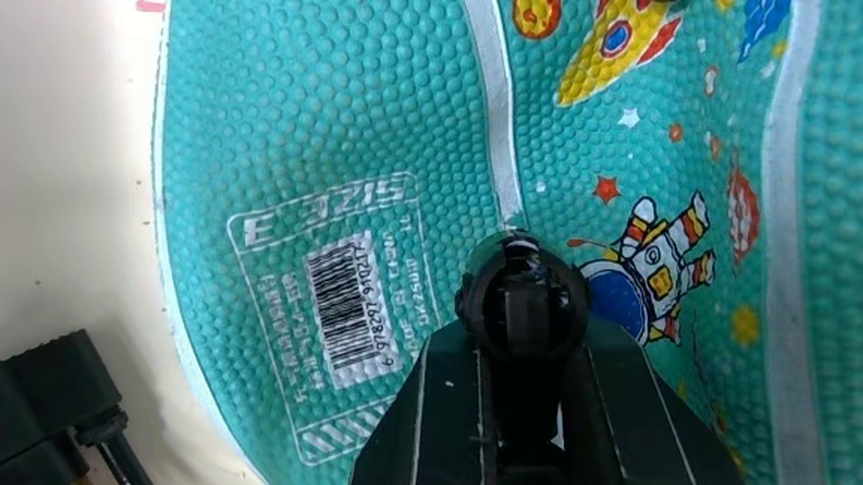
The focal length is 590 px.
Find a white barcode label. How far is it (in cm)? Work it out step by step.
Pixel: (356, 336)
Endpoints: (334, 242), (367, 379)
Size in the image = sqrt((367 - 334)**2 + (379 - 242)**2) = 141 px
Real size ~ 2.6 cm
Depth = focal length * real size / size in the image = 590 * 2.6 / 141 = 10.9 cm
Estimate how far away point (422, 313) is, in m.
0.113
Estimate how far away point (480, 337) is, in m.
0.084
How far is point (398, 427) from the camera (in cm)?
7.0
